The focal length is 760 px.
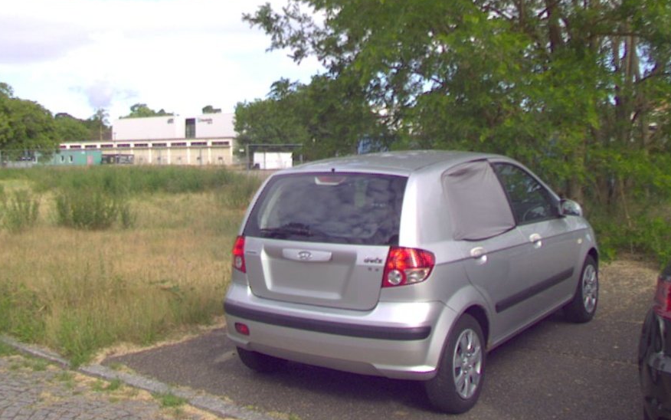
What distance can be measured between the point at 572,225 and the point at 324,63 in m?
6.46

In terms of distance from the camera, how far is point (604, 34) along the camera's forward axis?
1109cm

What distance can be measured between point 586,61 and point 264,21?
15.2 ft

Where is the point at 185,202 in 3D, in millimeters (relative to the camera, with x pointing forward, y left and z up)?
(21819, 4318, 200)

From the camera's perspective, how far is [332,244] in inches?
181

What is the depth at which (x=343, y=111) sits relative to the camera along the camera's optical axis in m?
9.87

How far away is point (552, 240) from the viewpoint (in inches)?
221

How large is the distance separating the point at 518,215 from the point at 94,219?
10.5m

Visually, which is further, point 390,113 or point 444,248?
point 390,113

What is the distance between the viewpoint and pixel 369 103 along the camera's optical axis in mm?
9477

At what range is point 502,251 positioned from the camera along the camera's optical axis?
16.3 feet

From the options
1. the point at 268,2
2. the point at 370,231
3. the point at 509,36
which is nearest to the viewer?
the point at 370,231

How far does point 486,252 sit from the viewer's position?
471 centimetres

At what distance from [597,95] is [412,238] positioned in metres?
4.41

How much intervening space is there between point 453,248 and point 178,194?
19952 millimetres

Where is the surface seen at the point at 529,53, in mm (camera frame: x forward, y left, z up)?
(8433, -2105, 1668)

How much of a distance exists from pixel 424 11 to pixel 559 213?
10.9ft

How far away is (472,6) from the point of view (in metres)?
8.48

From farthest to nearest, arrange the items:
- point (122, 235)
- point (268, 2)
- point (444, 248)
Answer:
point (122, 235) → point (268, 2) → point (444, 248)

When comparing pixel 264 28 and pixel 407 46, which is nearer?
pixel 407 46

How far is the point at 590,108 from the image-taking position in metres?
7.96

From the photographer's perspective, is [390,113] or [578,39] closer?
[390,113]

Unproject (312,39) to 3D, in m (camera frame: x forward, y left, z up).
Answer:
(11.85, 0.37, 2.60)
